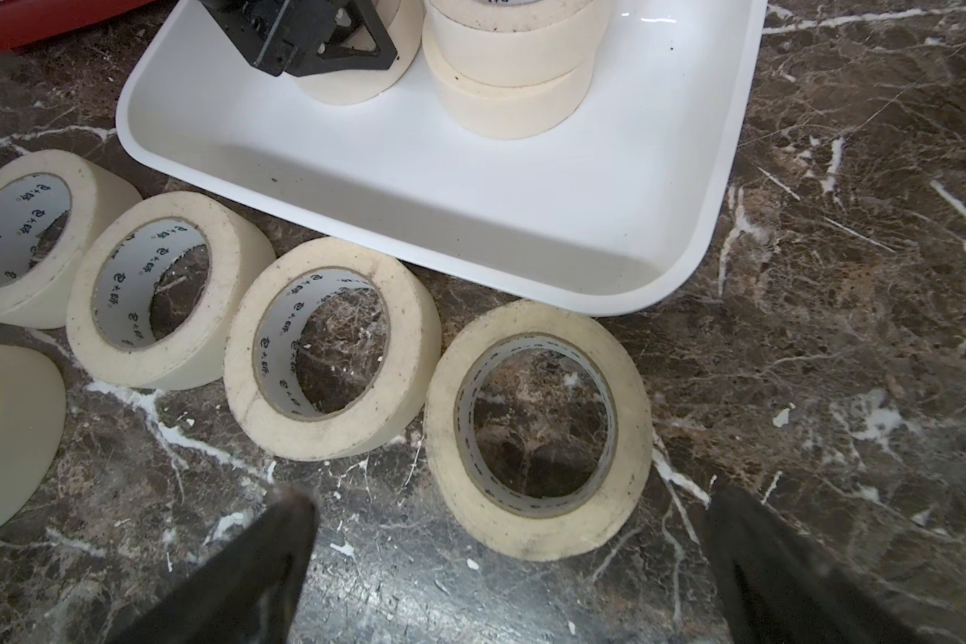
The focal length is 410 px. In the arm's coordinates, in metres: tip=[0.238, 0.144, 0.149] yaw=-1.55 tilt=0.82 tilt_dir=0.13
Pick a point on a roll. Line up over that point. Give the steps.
Roll: pixel (535, 529)
Going straight down, the gripper lands at: (547, 468)
Error right in the image ≈ -0.004 m
Error up in the image ≈ -0.022 m
Image right, in the arm's axes = (cos(yaw), sin(yaw)) = (cos(-1.55), sin(-1.55)) = (0.021, -1.000)
Image up, in the arm's axes = (-sin(yaw), cos(yaw)) = (1.000, 0.021)
Move = error right × image right + error up × image up = -0.004 × (0.021, -1.000) + (-0.022) × (1.000, 0.021) = (-0.022, 0.004) m
Target = tip + move = (0.238, 0.144) + (-0.022, 0.004) = (0.216, 0.148) m
Length of the move = √((-0.022)² + 0.004²) = 0.022 m
Lined up already (within 0.02 m)? 0.022 ≥ 0.02, so no
